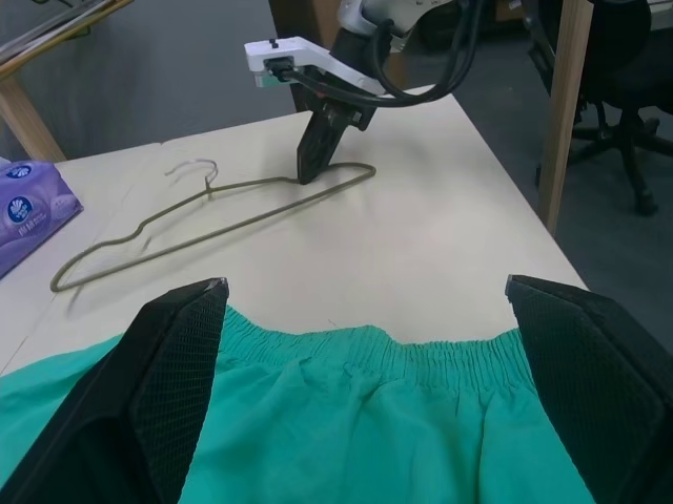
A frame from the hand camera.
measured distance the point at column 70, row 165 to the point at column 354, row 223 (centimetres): 49
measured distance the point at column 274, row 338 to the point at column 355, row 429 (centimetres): 7
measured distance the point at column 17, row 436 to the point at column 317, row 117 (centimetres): 30
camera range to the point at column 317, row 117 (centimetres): 36
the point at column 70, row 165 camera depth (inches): 23
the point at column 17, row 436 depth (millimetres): 212
